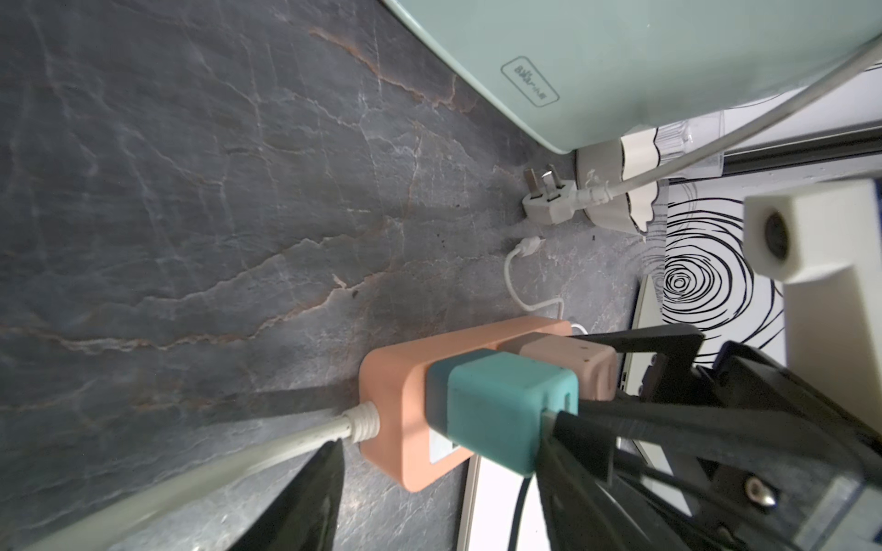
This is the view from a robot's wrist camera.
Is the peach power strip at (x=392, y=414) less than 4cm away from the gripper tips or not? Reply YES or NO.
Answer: YES
